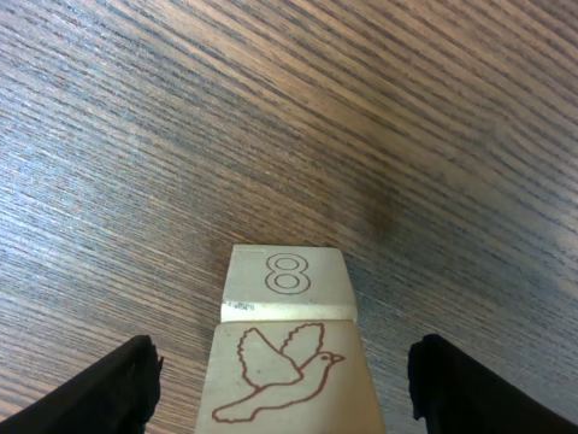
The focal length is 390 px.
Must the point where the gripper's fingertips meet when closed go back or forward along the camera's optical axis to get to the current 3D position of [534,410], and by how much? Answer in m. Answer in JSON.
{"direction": "back", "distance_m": 0.036}

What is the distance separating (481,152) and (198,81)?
76mm

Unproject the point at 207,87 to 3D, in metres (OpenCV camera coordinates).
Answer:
(-0.020, -0.032, 0.096)

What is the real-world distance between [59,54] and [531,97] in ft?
0.383

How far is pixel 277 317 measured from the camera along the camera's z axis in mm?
87

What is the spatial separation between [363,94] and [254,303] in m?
0.057

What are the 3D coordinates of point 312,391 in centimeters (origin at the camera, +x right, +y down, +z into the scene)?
(0.4, 3.1, 6.9)

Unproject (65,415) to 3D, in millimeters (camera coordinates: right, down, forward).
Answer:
(-35, 31, 60)

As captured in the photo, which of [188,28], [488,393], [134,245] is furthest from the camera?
[134,245]

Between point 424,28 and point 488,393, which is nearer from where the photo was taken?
point 488,393

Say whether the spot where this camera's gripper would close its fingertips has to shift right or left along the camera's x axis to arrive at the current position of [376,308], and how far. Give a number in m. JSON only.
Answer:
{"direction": "right", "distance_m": 0.028}

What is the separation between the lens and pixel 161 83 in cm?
9.5

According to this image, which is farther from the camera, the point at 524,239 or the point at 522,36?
the point at 524,239

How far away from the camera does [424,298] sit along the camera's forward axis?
122 millimetres

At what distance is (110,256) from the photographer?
0.373 ft

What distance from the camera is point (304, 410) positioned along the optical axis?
66 mm

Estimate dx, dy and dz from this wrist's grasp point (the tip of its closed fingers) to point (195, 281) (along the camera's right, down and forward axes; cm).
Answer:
(-2.7, -1.5, 2.3)

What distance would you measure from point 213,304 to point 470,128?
8.9 cm

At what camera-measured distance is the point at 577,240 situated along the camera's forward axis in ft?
0.379

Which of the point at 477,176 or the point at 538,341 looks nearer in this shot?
the point at 477,176

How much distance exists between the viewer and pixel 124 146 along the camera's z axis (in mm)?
101

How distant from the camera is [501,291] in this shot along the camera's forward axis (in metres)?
0.122

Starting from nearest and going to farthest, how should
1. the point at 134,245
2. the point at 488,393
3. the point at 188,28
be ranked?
the point at 488,393
the point at 188,28
the point at 134,245

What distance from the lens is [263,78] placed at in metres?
0.095

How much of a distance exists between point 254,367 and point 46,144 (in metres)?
0.078

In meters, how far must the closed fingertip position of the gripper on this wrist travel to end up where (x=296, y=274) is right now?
0.020

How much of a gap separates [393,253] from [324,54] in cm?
5.9
